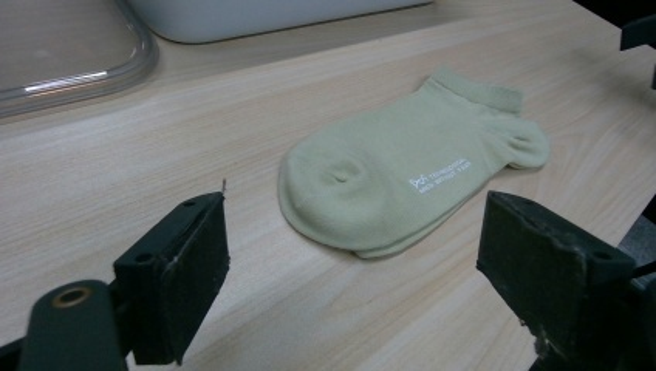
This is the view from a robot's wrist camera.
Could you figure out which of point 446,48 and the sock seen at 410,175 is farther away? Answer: Between the sock seen at 410,175 and point 446,48, the one that lies farther from the camera is point 446,48.
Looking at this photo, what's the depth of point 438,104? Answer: The camera is separated from point 438,104 by 24.3 cm.
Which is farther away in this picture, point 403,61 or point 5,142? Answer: Of point 403,61 and point 5,142, the more remote from the camera is point 403,61.
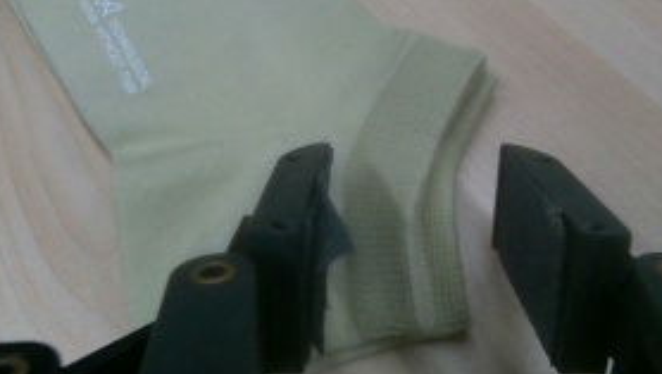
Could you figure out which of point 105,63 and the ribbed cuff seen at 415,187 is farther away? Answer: Between the ribbed cuff seen at 415,187 and point 105,63, the one that lies farther from the camera is point 105,63.
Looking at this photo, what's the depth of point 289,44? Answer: The camera is separated from point 289,44 by 14.6 cm.
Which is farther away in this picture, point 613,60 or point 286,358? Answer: Of point 613,60 and point 286,358, the more remote from the camera is point 613,60.
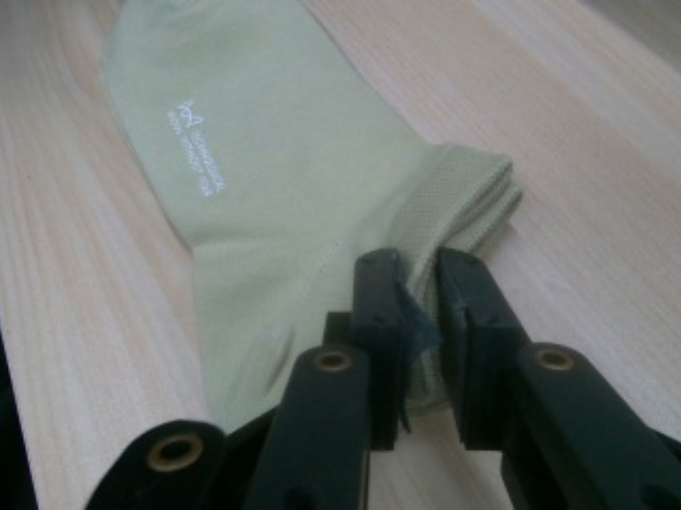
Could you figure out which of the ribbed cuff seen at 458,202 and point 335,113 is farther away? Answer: Between point 335,113 and the ribbed cuff seen at 458,202, the one that lies farther from the camera is point 335,113.
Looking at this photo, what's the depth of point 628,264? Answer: The camera is separated from point 628,264 by 11.7 cm.
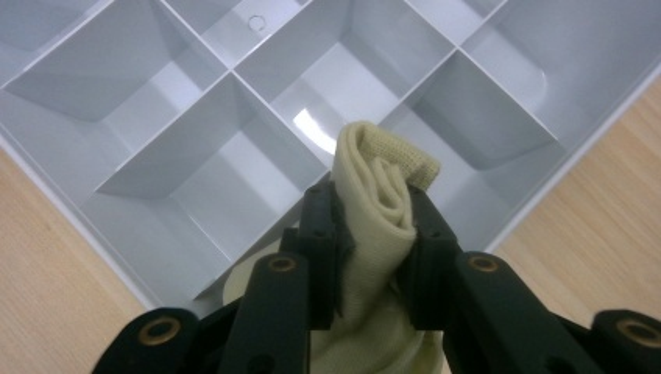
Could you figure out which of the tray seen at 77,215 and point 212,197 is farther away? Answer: Between point 212,197 and the tray seen at 77,215, the one that lies farther from the camera is point 212,197.
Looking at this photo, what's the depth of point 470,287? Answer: The camera is separated from point 470,287 by 6.2 cm.
